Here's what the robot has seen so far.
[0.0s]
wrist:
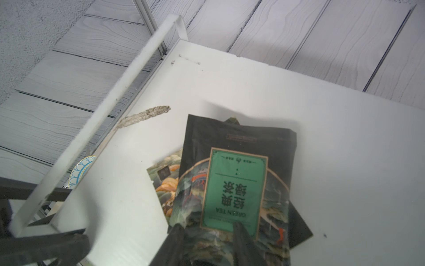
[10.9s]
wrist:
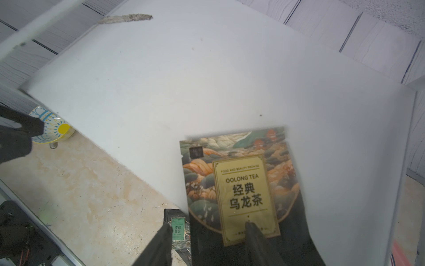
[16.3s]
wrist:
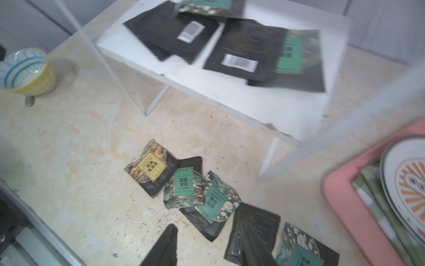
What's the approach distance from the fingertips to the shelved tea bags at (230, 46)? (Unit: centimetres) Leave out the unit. 14.7
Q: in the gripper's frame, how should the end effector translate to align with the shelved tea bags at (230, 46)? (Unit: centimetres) 2.3 right, then 10.4 up
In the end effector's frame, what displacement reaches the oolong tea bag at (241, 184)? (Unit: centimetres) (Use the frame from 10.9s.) 2.1 right, then 1.7 up, then 1.7 forward
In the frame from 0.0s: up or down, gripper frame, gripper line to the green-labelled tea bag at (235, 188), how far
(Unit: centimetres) 2.1 up
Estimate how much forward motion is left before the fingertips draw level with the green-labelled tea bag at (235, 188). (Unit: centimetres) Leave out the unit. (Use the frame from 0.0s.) 0.9
